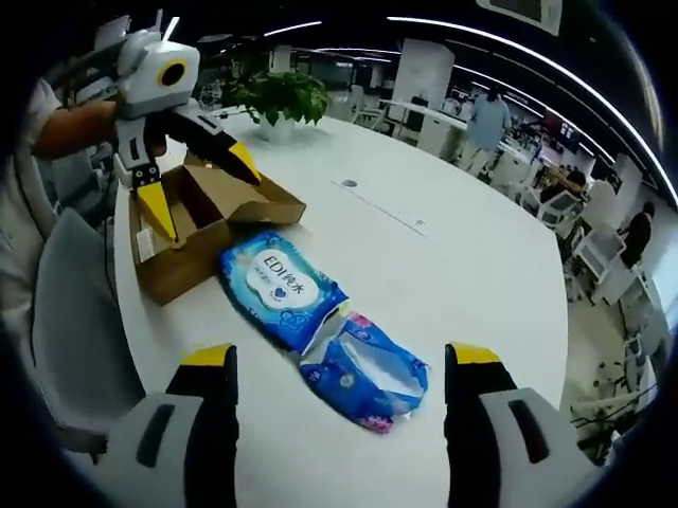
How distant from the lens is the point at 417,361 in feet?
0.701

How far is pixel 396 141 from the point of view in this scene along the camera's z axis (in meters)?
0.966

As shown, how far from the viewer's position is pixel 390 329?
0.969 ft

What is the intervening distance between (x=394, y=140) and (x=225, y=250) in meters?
0.970

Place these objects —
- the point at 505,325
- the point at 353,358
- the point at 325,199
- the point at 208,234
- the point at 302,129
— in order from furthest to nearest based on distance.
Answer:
1. the point at 302,129
2. the point at 325,199
3. the point at 505,325
4. the point at 208,234
5. the point at 353,358

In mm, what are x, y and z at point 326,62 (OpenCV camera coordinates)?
(-361, -4936, 4352)

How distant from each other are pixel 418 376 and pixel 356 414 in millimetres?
78

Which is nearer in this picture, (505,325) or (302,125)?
(505,325)

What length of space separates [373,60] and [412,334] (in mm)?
6324

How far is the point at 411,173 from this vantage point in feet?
2.286

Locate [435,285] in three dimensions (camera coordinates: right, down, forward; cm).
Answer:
(16.7, 6.2, 36.4)

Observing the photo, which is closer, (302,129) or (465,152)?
(302,129)

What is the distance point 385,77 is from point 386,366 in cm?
623.6

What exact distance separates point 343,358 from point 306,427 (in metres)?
0.099

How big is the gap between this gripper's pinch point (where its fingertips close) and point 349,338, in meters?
0.103

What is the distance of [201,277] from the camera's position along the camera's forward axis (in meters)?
0.300

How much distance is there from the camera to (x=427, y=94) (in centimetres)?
401.0

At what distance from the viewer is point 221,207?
0.304m

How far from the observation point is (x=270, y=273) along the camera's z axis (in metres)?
0.295

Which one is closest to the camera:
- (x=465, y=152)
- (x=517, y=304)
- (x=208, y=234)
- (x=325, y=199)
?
(x=208, y=234)

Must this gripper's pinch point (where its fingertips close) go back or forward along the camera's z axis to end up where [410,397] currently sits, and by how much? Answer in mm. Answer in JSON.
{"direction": "forward", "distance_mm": 52}

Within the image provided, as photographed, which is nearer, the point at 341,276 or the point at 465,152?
the point at 341,276

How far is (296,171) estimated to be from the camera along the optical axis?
0.593 metres

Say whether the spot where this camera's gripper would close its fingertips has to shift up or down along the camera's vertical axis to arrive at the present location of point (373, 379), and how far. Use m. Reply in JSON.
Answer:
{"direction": "down", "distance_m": 0.069}

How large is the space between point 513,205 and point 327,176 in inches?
29.27

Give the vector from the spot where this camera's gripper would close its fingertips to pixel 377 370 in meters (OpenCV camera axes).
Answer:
(0.025, 0.063, 0.066)

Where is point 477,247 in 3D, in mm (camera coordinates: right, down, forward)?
(323, -7, 459)
